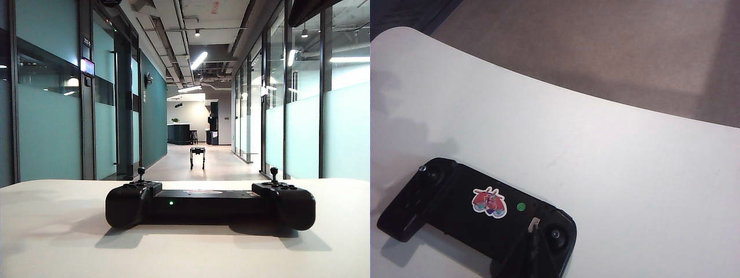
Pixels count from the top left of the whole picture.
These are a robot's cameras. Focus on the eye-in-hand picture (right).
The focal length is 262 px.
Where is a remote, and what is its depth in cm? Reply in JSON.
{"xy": [479, 217], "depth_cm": 29.8}
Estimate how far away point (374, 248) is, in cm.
32.0
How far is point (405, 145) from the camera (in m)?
0.378
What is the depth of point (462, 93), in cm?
41.0
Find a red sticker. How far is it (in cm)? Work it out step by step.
Position in the image: (489, 201)
Opposite edges: (471, 202), (505, 202)
Span in the image = 505 - 471 = 34 px
Real span ≈ 3.9 cm
Distance = focal length × real span / span in the image = 262 × 3.9 / 34 = 30.1 cm
